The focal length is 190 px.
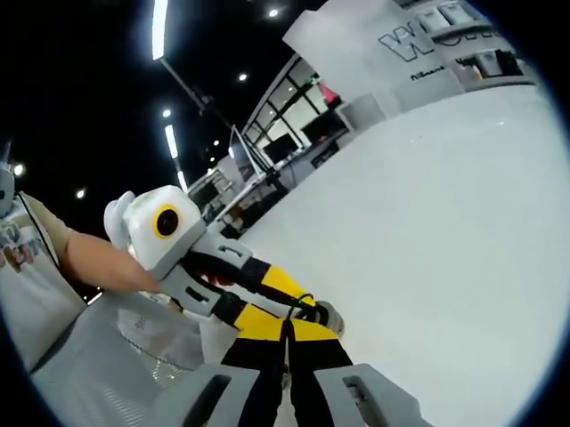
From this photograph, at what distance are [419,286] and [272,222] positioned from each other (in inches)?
17.06

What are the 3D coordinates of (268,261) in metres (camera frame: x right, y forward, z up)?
(-0.033, 0.326, -0.062)

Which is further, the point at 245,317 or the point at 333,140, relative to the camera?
the point at 333,140

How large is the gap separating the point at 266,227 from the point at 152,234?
398 mm

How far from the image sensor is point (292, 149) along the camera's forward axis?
2438mm

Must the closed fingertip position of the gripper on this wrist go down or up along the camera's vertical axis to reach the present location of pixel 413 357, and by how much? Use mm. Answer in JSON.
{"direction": "down", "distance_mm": 19}

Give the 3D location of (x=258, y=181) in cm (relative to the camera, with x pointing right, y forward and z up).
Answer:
(-10.8, 69.1, 16.9)

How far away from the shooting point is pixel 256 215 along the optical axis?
292.4cm

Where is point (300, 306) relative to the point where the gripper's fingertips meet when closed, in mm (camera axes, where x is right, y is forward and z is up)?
(7, 18, -4)

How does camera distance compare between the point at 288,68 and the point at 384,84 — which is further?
the point at 288,68

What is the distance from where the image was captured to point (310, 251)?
0.265 m

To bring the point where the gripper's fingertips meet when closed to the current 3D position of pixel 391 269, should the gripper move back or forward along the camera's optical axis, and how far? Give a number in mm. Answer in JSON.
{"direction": "forward", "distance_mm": 22}

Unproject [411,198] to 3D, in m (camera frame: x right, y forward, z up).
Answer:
(0.160, 0.204, 0.035)

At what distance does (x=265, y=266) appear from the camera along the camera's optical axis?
0.526 ft

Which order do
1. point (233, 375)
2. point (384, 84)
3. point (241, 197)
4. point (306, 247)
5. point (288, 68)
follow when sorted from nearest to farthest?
1. point (233, 375)
2. point (306, 247)
3. point (241, 197)
4. point (384, 84)
5. point (288, 68)

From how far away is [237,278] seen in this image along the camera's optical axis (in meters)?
0.164

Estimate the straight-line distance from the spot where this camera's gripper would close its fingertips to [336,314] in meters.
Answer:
0.034

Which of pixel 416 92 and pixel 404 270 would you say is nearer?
pixel 404 270

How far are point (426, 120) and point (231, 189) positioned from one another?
3961 mm

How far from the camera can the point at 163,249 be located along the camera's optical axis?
5.04 inches

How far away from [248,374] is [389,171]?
0.366 metres

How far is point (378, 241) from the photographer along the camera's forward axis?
7.39 inches

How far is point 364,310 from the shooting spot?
131 millimetres

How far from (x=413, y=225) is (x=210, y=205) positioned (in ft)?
10.885

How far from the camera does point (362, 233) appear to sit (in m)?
0.220

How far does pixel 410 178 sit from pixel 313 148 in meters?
1.855

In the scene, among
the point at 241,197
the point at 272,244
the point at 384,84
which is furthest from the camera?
the point at 384,84
